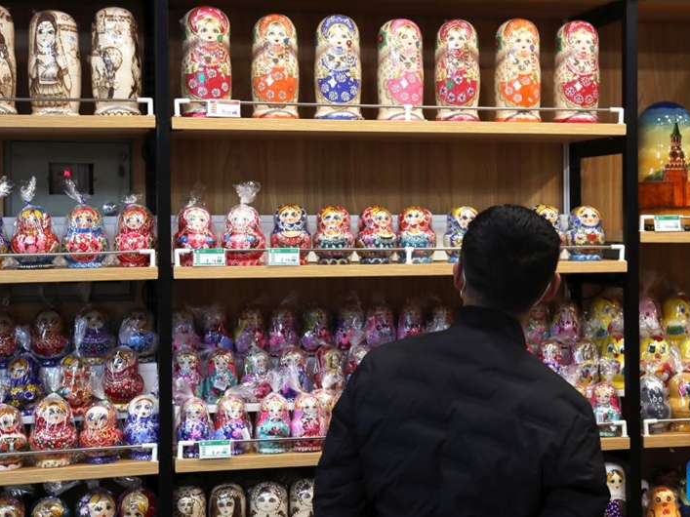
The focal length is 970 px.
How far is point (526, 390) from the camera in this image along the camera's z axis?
129 cm

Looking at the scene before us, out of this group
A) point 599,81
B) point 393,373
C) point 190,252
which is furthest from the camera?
point 599,81

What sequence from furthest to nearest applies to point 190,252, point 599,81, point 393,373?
point 599,81 > point 190,252 > point 393,373

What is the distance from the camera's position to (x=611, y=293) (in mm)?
2848

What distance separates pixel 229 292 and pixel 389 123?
28.3 inches

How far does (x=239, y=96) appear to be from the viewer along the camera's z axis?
2.73m

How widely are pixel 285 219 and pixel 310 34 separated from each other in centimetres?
64

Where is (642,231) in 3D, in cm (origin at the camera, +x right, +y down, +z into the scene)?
(80, -7, 257)

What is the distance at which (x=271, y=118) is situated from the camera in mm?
2362

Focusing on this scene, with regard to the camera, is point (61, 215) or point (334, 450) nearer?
point (334, 450)

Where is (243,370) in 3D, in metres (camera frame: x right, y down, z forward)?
(-0.27, 0.29, 2.55)

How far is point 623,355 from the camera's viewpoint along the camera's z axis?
2658mm

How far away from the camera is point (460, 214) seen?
101 inches

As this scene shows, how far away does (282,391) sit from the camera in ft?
8.14

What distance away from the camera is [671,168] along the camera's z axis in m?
2.71

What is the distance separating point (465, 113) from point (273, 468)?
1.08 meters

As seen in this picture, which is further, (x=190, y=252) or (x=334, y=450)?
(x=190, y=252)

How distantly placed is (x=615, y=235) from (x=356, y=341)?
0.83m

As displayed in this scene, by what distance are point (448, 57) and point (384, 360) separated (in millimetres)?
1343

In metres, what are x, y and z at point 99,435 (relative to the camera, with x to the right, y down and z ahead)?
(-0.58, 0.42, 2.27)

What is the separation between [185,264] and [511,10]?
4.02ft

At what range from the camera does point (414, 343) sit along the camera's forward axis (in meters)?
1.36

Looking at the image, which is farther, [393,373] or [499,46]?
[499,46]
